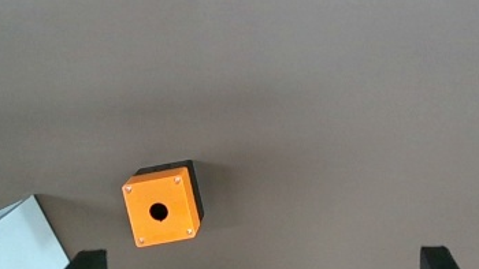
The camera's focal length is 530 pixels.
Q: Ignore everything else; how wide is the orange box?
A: My estimate is 8.3 cm.
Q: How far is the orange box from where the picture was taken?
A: About 61.4 cm from the camera.
